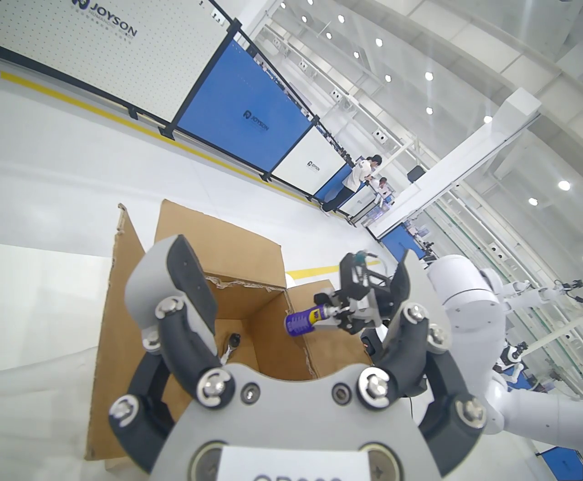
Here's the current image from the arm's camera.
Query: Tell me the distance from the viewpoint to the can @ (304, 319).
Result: 415 millimetres.
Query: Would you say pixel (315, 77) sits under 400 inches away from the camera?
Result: Yes.
